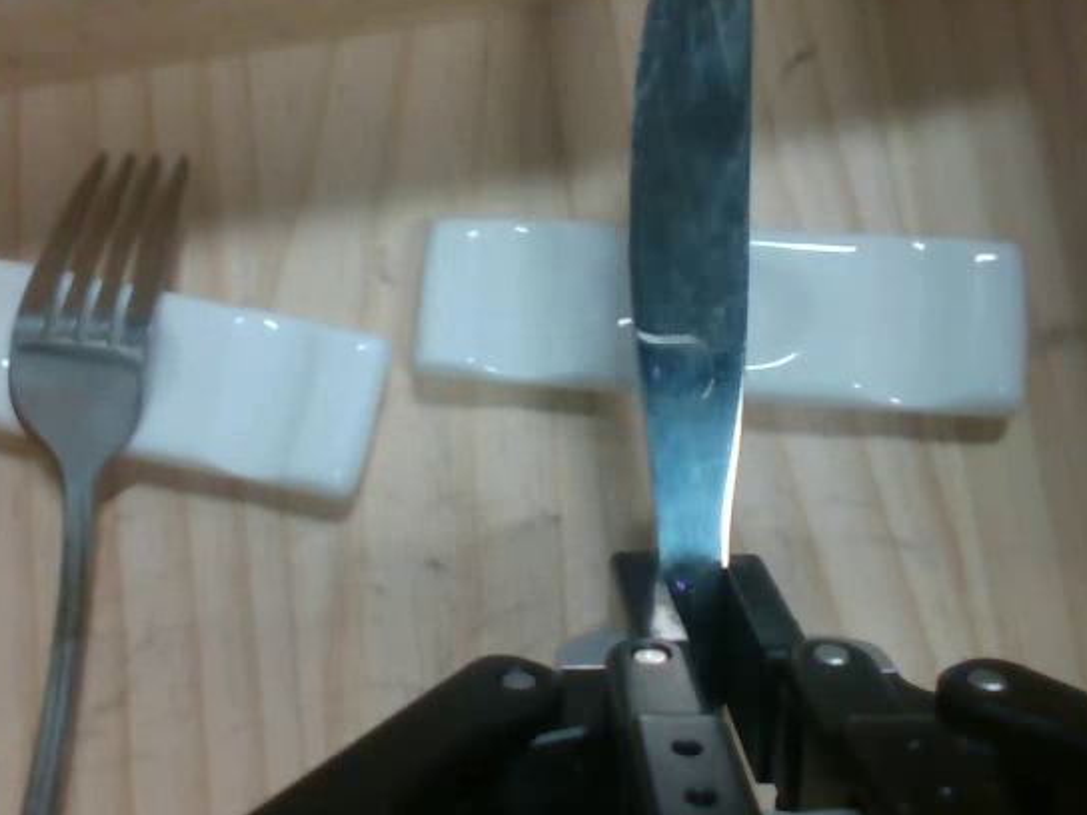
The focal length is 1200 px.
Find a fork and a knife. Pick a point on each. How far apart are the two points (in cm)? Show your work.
Fork: pixel (70, 422), depth: about 23.8 cm
Knife: pixel (686, 264), depth: about 18.3 cm
Offset in the image plane: about 11.4 cm
Depth offset = 23.8 - 18.3 = 5.5 cm
Distance = sqrt(offset in the image plane^2 + depth offset^2) = sqrt(11.4^2 + 5.5^2) = 12.7 cm
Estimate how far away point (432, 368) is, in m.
0.237
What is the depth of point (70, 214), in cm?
25.1
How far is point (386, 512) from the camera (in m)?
0.238
